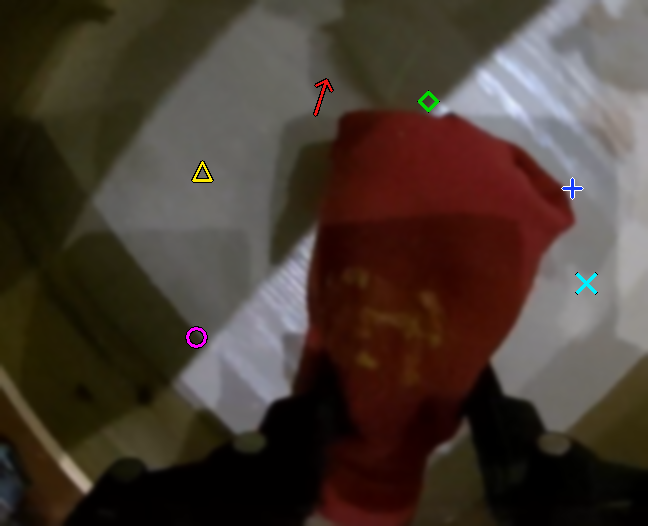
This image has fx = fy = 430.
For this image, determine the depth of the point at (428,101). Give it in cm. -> Approximately 13.9cm.
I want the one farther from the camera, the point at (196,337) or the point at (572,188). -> The point at (196,337) lies farther out.
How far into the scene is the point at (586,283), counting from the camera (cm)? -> The depth is 13.4cm.
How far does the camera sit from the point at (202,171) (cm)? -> 16.1cm, roughly.
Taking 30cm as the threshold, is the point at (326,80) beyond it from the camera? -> no
